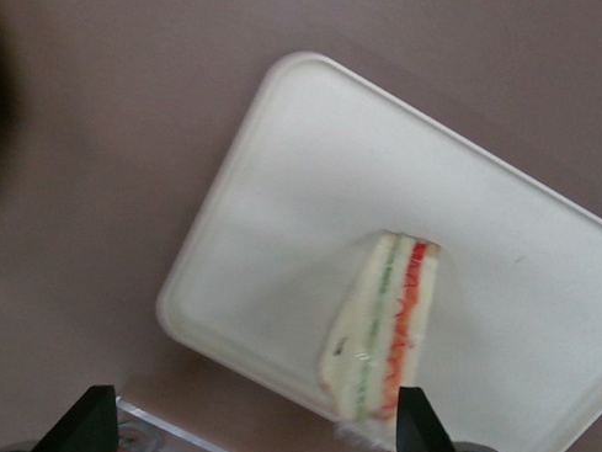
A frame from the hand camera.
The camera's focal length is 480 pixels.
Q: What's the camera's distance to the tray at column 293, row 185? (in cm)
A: 37.4 centimetres
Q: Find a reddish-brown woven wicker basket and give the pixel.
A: not in this picture
